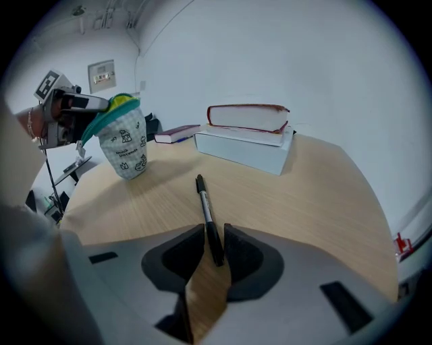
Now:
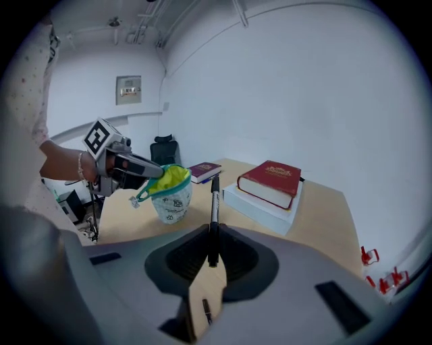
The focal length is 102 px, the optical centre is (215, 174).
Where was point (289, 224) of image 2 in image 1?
[282, 152]
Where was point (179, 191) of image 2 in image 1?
[123, 116]
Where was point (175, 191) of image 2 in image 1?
[117, 115]
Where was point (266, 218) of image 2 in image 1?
[251, 152]
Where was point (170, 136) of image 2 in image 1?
[150, 115]
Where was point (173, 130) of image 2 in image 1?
[153, 108]
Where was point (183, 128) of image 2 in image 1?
[163, 103]
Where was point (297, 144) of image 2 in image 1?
[283, 95]
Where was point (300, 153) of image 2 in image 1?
[288, 104]
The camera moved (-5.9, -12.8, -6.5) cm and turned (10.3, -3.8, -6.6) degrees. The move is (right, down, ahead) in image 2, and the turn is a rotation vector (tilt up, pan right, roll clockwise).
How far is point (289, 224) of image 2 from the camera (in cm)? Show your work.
Same point in image 1: (282, 152)
Lens distortion: too large to triangulate
Depth ≈ 21.8 cm
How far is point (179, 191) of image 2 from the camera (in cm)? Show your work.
Same point in image 1: (123, 116)
Lens distortion: too large to triangulate
Depth ≈ 21.8 cm
